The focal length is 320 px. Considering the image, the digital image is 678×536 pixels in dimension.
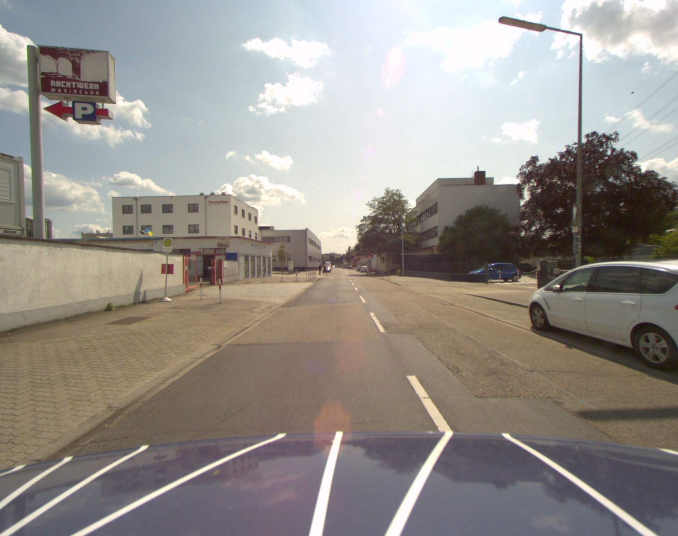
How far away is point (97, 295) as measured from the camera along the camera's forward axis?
9.71 metres

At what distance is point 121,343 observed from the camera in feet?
22.0

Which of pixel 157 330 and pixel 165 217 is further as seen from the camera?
pixel 165 217

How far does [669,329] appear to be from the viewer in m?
4.50

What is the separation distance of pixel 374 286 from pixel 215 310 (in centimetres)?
1419

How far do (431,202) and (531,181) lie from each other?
15809mm

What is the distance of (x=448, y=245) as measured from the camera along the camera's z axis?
4421 cm

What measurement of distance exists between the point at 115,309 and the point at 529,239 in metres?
40.8

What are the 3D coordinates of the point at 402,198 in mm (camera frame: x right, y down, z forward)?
(10398, -11462, 53465)

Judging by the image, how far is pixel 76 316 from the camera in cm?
874

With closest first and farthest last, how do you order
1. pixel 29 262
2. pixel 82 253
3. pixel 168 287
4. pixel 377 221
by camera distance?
pixel 29 262
pixel 82 253
pixel 168 287
pixel 377 221

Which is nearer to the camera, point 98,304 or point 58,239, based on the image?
point 98,304

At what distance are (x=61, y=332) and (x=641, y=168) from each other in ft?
140

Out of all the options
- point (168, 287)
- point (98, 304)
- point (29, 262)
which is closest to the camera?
point (29, 262)

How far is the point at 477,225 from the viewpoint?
42136mm

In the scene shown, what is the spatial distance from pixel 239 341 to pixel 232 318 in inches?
120

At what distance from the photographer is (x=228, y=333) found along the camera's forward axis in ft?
27.4

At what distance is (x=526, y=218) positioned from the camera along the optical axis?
3682 centimetres

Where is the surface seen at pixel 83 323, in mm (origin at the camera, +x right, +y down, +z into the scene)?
(-6898, 1499, 8756)

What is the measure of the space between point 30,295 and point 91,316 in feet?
7.30

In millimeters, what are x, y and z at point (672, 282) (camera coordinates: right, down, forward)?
(4829, 206, 4676)

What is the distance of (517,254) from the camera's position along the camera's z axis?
44.4 meters

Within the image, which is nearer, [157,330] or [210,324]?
[157,330]
